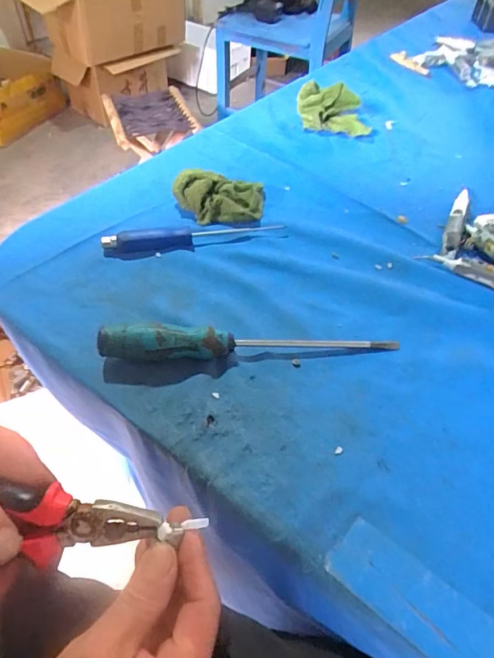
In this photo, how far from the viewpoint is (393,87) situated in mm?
772

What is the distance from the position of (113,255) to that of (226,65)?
1718 mm

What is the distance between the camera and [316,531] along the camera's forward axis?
0.942 ft

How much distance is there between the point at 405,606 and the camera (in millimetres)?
264

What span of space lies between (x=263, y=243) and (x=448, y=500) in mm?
300

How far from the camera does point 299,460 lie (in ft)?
1.05

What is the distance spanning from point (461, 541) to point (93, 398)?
287 mm

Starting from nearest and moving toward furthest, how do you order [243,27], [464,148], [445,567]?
[445,567], [464,148], [243,27]

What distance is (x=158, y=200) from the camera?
1.720 ft

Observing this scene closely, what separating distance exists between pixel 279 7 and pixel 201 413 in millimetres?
1889

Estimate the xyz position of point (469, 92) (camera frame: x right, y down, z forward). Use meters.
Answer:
(0.387, -0.412, 0.768)

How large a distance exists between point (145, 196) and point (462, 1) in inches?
44.76

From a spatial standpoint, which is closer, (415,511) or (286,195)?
(415,511)

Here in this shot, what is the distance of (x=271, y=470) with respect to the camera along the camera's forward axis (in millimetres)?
314

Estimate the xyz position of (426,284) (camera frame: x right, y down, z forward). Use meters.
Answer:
(0.179, -0.045, 0.440)

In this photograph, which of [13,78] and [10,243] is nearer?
[10,243]

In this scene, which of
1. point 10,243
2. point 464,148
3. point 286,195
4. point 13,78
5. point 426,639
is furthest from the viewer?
point 13,78

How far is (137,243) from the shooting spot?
454 millimetres

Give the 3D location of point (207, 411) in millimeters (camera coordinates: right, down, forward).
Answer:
(-30, 63, 337)

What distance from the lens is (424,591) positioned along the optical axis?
0.887ft

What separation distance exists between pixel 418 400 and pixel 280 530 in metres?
0.15

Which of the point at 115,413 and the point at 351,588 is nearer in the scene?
the point at 351,588

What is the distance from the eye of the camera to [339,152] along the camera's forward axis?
61.4cm
